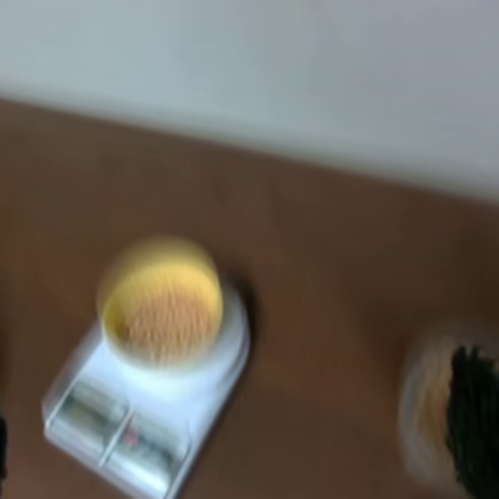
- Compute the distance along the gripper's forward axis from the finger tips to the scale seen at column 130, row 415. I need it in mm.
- 256 mm
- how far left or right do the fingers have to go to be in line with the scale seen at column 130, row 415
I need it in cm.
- left 7.6 cm
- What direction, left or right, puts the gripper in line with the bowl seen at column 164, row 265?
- left
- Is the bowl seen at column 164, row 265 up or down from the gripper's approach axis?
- down
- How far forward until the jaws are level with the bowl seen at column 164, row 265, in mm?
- 343 mm
